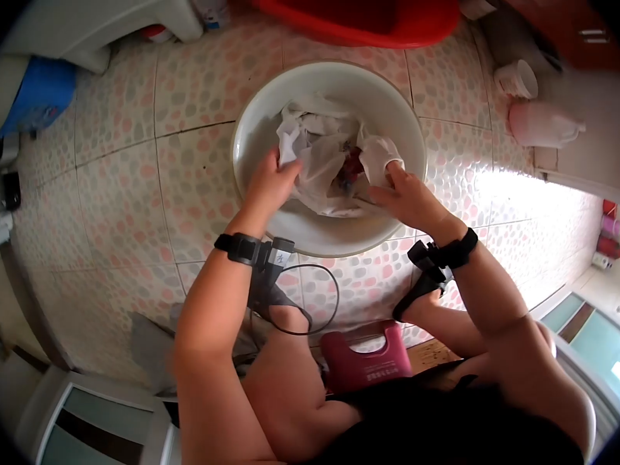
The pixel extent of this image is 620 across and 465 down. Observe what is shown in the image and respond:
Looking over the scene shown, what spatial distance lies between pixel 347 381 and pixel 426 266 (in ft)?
1.12

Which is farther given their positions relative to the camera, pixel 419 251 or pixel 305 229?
pixel 305 229

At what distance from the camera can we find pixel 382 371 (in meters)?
0.47

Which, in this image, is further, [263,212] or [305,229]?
[305,229]

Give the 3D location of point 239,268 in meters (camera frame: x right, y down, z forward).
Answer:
(-0.087, 0.044, 0.284)

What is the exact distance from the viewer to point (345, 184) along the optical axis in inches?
17.82

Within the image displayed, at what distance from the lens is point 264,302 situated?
0.49 metres

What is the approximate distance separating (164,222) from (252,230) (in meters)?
0.32

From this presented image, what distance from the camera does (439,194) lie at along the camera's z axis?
54.9cm

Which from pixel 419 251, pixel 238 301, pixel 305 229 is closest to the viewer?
pixel 238 301

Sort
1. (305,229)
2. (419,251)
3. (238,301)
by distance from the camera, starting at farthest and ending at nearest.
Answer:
(305,229) > (419,251) > (238,301)

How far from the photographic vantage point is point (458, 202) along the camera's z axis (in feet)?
1.85

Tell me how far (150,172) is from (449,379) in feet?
2.42

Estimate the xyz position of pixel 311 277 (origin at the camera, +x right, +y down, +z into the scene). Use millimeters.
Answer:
(4, 106, 561)

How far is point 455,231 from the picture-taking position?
268 millimetres

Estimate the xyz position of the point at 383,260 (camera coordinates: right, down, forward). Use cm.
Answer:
(18.6, 7.0, 57.9)

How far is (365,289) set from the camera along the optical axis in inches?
23.38

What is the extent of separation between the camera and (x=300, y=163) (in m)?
0.36

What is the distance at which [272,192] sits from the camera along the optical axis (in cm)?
30.4

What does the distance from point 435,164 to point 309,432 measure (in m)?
0.60

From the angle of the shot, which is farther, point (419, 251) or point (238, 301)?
point (419, 251)

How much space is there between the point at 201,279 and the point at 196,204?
26.2cm

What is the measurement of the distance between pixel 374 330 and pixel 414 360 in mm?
187
